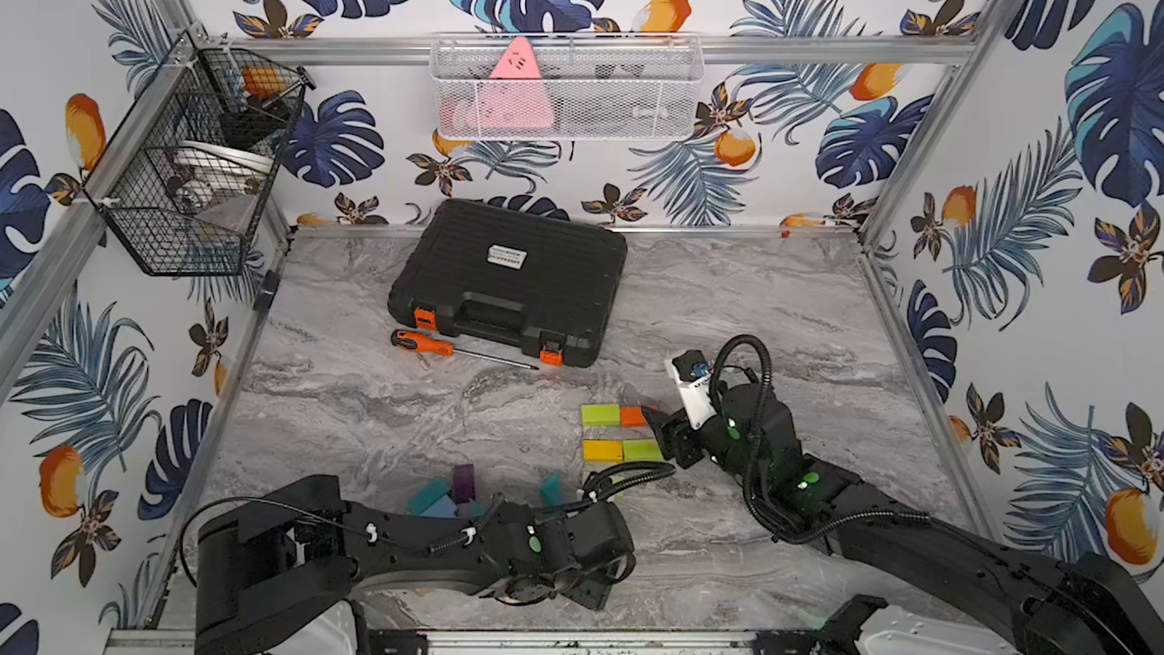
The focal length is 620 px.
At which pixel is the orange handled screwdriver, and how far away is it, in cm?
(403, 340), 104.4 cm
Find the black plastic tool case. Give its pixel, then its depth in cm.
(543, 285), 104.3 cm
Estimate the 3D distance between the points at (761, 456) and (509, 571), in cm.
27.8
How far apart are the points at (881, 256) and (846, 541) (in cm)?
84.3
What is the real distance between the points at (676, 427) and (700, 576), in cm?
24.1
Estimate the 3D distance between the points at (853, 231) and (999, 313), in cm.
39.6
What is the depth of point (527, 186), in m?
1.203
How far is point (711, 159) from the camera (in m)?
1.142
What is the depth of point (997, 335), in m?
0.918
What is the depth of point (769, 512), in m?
0.633
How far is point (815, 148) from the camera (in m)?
1.127
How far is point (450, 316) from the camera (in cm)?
102.9
